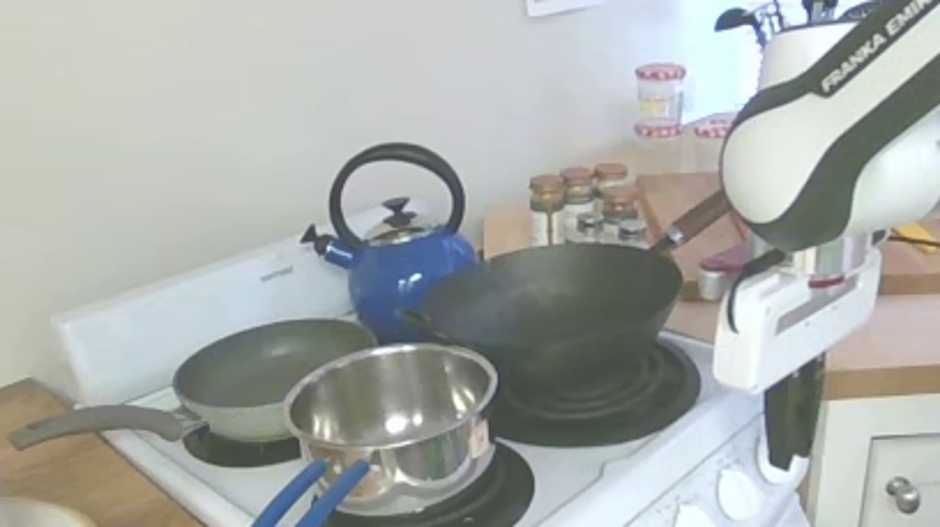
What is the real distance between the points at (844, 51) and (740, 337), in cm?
22.8
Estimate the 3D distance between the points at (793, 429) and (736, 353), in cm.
11.9
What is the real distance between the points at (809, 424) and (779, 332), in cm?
13.5
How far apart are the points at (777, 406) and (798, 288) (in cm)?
10.5
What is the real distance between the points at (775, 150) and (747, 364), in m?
0.180
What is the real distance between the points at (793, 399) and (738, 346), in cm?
10.1
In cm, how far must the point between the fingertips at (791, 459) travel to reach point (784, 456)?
2.8
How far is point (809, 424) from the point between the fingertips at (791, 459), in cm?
3.3
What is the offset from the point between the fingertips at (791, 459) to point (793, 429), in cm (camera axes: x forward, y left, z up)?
-3.3, 1.0, 3.1
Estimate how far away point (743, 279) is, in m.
0.642
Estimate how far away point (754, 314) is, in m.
0.637
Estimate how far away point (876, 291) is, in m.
0.757
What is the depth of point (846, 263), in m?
0.660
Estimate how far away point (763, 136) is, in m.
0.535
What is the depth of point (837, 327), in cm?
72.4
